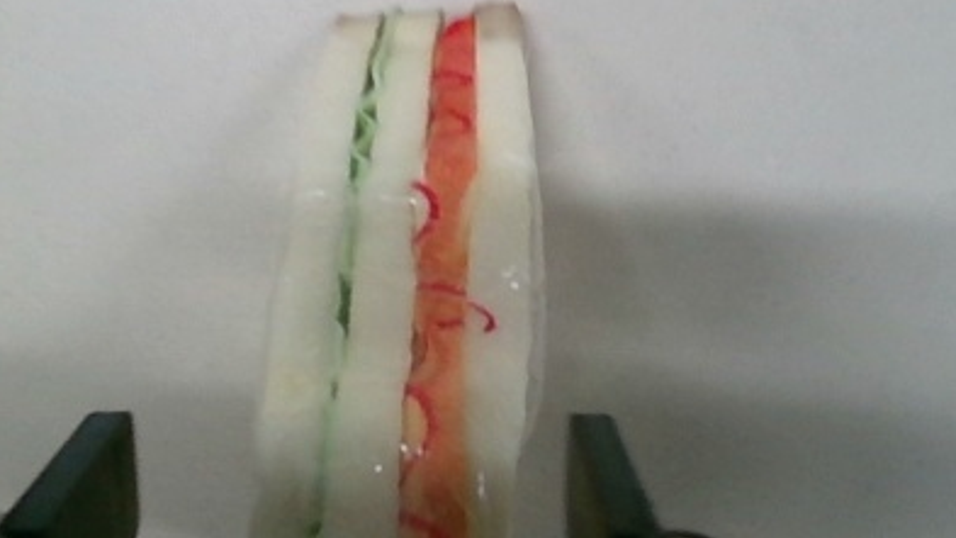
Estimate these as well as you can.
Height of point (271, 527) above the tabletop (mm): 96
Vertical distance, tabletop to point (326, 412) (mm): 86
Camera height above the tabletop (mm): 240
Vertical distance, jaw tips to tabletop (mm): 84
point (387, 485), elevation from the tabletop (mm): 92
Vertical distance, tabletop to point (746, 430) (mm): 0
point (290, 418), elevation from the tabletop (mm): 87
